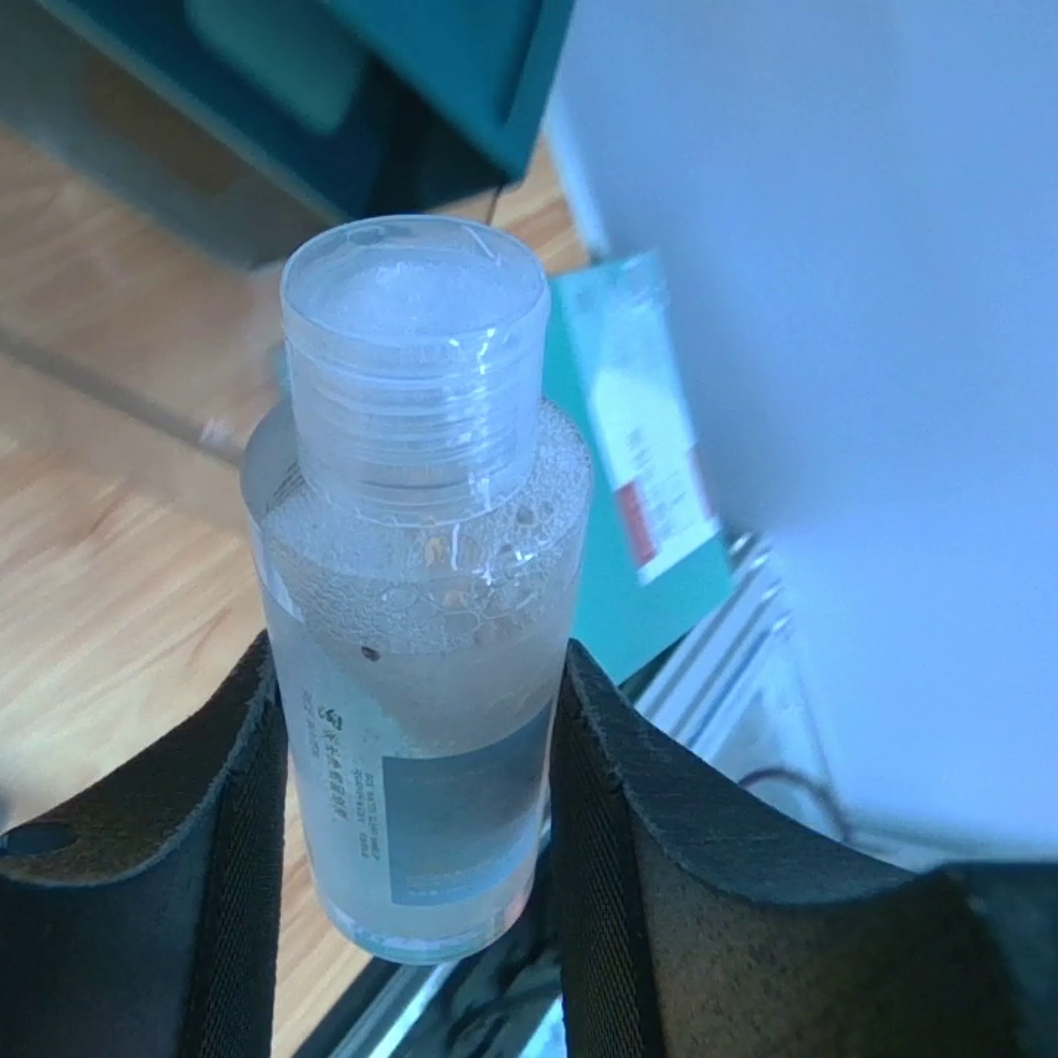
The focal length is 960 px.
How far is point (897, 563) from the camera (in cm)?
64.3
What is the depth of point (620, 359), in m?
0.576
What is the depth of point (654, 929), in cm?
7.0
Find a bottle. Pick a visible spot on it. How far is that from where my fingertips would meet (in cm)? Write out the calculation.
Where the fingertips would meet: at (428, 660), depth: about 14.9 cm
Bottle: at (416, 465), depth: about 9.4 cm
Forward = object depth - fingertip depth = 9.4 - 14.9 = -5.5 cm
Right of the fingertips: about -0.1 cm
Down from the fingertips: about -2.6 cm
Distance = sqrt(forward^2 + right^2 + down^2) = sqrt((-5.5)^2 + (-0.1)^2 + (-2.6)^2) = 6.1 cm
